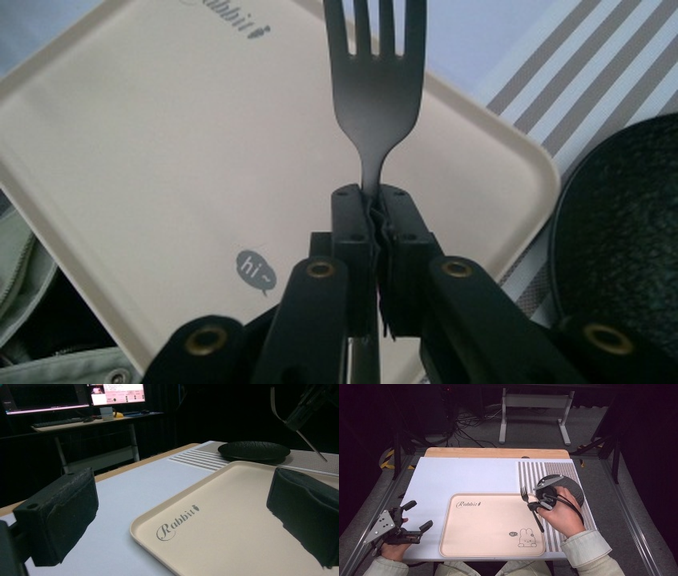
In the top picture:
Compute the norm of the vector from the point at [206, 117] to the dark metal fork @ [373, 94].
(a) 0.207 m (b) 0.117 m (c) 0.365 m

(a) 0.207 m

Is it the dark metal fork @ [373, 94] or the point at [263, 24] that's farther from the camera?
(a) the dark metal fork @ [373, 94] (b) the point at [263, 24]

(b) the point at [263, 24]

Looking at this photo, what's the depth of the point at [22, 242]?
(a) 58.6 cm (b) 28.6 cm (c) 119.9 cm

(b) 28.6 cm

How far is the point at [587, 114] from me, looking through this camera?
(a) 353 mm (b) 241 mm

(b) 241 mm

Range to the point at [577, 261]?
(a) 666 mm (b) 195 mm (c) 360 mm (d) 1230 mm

(b) 195 mm

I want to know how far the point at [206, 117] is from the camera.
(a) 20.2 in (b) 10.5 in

(b) 10.5 in

